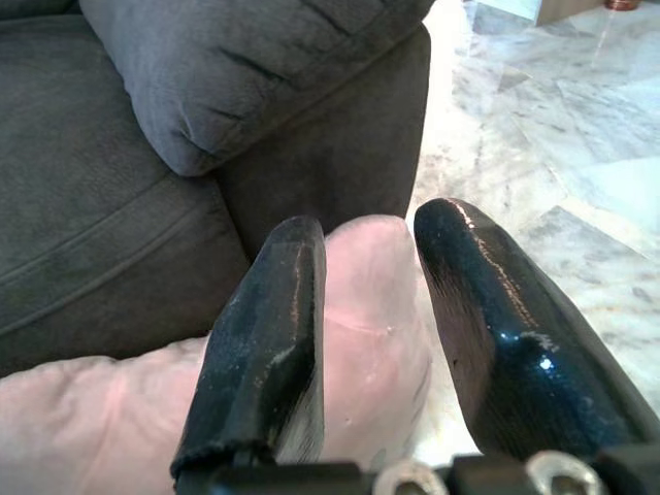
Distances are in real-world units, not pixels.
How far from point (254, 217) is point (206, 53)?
156 mm

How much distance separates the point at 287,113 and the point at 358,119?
88 mm

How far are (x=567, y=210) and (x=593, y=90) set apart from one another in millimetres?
514

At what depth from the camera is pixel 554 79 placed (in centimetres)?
119.3

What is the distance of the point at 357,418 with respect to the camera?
1.247 ft

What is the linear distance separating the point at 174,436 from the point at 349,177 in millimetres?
270

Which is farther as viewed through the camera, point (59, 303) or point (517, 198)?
point (517, 198)

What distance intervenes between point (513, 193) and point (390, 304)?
0.615 meters

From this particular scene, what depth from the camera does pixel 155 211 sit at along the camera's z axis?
33.2 centimetres

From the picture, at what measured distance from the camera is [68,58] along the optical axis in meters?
0.447

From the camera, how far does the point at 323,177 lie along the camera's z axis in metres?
0.398

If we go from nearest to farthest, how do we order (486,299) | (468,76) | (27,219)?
(486,299) < (27,219) < (468,76)

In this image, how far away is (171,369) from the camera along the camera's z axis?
34.5 centimetres

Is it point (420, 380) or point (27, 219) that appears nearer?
point (27, 219)

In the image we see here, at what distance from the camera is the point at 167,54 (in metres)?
0.285

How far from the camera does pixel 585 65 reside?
1.232m

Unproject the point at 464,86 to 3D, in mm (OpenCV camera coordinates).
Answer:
(401, -444, 1222)

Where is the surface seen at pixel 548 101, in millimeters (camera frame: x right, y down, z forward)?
(593, -365, 1118)

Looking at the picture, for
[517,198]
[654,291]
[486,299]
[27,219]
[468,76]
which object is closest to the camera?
[486,299]

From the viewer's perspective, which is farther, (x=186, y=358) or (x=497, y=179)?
(x=497, y=179)

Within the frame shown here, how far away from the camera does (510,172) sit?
3.048 ft

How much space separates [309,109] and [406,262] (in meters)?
0.171

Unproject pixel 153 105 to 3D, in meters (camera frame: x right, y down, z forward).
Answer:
(-0.127, -0.095, 0.302)
